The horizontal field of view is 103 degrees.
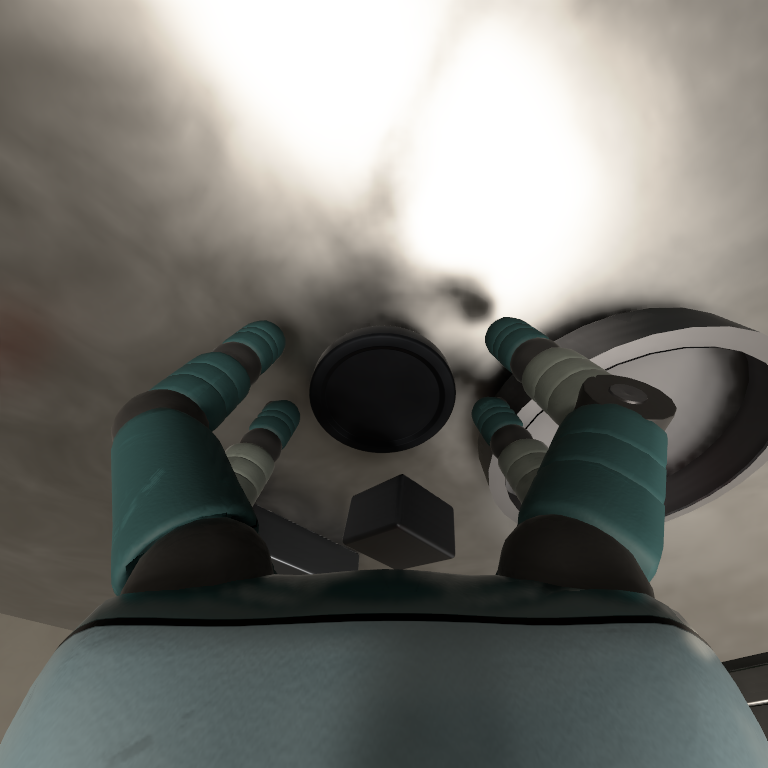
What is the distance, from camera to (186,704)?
0.026m

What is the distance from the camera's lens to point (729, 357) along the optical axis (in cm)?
14.2

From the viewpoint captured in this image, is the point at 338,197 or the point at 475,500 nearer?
the point at 338,197

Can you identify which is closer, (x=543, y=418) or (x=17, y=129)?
(x=17, y=129)

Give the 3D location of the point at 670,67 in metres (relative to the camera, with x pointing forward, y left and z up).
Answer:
(0.091, -0.086, 0.095)

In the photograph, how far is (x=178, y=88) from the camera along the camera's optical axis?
0.305 feet

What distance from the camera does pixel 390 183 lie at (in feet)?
0.350

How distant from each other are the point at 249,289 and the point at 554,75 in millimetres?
125

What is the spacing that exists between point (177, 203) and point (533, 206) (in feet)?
0.421

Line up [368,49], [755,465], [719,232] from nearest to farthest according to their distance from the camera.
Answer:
[368,49]
[719,232]
[755,465]

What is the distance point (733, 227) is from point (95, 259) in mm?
245

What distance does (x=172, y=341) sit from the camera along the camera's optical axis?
139 millimetres

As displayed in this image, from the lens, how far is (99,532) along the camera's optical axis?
220mm

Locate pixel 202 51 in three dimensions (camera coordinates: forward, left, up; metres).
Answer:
(0.089, 0.053, 0.097)

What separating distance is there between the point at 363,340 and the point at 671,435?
0.181 m

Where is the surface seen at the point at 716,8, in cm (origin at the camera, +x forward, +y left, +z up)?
(8.5, -9.3, 10.5)

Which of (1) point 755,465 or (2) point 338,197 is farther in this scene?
(1) point 755,465

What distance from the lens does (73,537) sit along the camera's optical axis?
22.3 centimetres

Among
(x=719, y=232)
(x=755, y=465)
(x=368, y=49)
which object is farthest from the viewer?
(x=755, y=465)

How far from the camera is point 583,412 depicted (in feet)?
0.218

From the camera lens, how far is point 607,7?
0.278ft

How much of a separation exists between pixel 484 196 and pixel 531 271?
0.035 m

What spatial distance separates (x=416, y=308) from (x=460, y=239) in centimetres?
3.1
